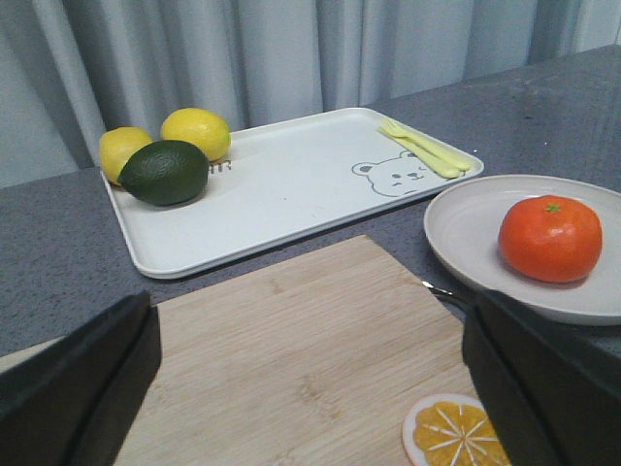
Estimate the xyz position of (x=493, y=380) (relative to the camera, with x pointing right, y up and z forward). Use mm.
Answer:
(35, -32, 92)

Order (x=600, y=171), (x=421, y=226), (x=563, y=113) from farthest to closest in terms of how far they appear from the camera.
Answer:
(x=563, y=113)
(x=600, y=171)
(x=421, y=226)

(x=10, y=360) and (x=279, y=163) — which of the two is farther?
(x=279, y=163)

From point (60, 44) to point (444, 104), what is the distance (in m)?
0.53

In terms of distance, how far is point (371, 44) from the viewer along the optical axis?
72.3cm

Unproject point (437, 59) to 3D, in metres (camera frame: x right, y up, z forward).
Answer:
(0.217, 0.262, 0.827)

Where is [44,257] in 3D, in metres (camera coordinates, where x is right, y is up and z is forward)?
(-0.237, -0.041, 0.427)

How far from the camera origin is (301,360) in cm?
29.3

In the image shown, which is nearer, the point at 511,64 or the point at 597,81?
the point at 597,81

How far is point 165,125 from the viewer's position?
55.6cm

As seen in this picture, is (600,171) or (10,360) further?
(600,171)

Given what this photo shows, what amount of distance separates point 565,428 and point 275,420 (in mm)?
210

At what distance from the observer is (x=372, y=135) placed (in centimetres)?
64.1

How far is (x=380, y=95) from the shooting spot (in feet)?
2.61

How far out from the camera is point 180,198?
0.48 metres

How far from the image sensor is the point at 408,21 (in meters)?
0.77

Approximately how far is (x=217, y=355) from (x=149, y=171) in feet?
0.73

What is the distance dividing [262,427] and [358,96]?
0.60 m

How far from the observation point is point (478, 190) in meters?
0.46

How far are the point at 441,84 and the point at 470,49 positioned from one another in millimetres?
83

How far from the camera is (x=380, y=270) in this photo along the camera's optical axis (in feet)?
1.20

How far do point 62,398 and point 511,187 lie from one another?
460mm

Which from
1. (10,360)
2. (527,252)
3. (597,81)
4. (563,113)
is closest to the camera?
(10,360)
